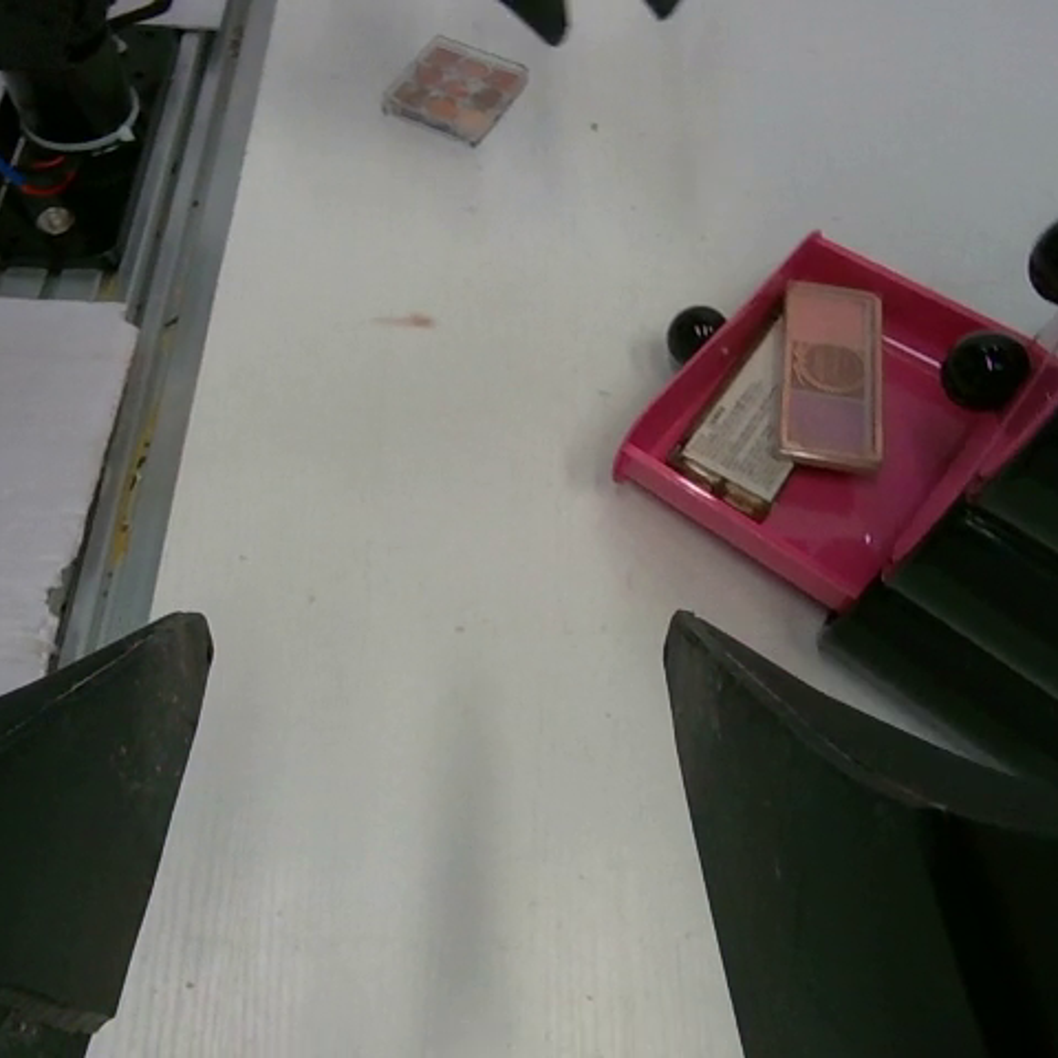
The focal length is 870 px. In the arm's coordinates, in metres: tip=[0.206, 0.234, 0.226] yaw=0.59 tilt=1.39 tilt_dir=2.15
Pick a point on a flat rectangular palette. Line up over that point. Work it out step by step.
Flat rectangular palette: pixel (829, 373)
Spot straight below the gripper: (423, 847)
Error right in the image ≈ 0.183 m
Error up in the image ≈ 0.206 m
Image right, in the arm's axes = (cos(yaw), sin(yaw)) = (cos(0.59), sin(0.59)) = (0.831, 0.556)
Image up, in the arm's axes = (-sin(yaw), cos(yaw)) = (-0.556, 0.831)
Move = error right * image right + error up * image up = 0.183 * (0.831, 0.556) + 0.206 * (-0.556, 0.831) = (0.038, 0.273) m
Target = tip + move = (0.206, 0.234) + (0.038, 0.273) = (0.244, 0.507) m
Length of the move = sqrt(0.038^2 + 0.273^2) = 0.276 m
Lined up already (within 0.02 m)? 0.276 >= 0.02, so no
